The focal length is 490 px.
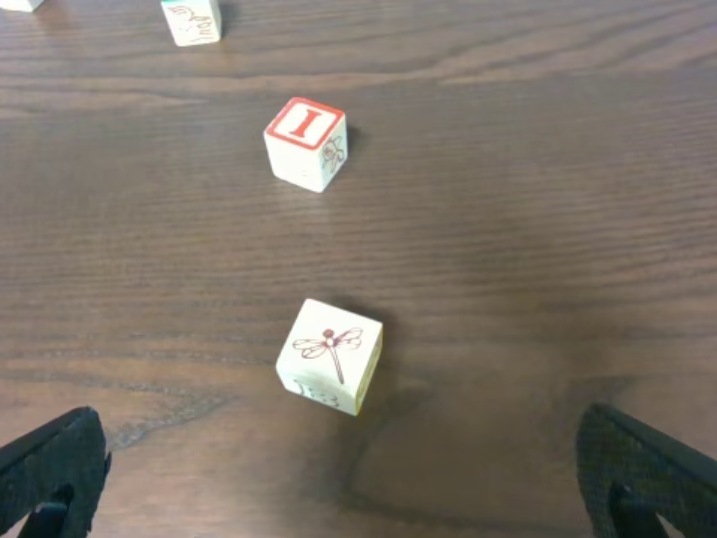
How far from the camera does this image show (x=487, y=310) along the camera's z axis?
0.695ft

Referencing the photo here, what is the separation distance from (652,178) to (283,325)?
0.196m

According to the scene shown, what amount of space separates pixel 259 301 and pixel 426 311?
0.074 meters

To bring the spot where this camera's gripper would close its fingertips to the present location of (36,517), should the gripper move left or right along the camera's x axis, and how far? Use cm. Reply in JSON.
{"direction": "left", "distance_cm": 5.0}

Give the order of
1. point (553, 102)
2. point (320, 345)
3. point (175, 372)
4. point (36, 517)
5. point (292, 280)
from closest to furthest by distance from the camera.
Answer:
point (36, 517) < point (320, 345) < point (175, 372) < point (292, 280) < point (553, 102)

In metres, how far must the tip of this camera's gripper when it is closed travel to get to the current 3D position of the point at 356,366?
0.074

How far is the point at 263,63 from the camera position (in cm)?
30.1

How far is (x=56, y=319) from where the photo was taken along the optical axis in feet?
0.696

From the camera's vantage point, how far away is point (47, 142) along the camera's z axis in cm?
27.1

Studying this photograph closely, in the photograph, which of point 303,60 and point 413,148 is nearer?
point 413,148

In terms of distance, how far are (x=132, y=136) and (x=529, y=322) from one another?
23.3 cm

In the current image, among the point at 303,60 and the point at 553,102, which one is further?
the point at 303,60

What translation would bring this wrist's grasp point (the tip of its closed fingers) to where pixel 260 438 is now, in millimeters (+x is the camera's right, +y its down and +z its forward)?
(-33, 31, 90)

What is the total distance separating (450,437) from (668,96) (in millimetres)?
231

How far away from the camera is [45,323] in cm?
21.1

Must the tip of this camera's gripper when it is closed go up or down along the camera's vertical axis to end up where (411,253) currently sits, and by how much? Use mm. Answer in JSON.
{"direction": "up", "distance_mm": 42}

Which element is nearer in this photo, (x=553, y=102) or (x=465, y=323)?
(x=465, y=323)

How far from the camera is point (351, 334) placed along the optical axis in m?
0.175

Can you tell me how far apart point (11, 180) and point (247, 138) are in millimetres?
132

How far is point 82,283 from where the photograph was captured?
221 mm

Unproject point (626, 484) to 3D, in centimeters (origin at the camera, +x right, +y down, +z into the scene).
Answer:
(4.3, 3.5, 8.0)

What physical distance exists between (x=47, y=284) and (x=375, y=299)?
0.155 m

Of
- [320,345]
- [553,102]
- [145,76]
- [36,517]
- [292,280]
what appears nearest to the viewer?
[36,517]

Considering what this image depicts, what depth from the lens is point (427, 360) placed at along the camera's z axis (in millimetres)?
200

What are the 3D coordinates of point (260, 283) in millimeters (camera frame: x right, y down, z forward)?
(-45, 6, 220)

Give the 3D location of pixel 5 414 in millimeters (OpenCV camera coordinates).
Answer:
(-145, 60, 190)

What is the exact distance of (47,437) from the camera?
7.6 centimetres
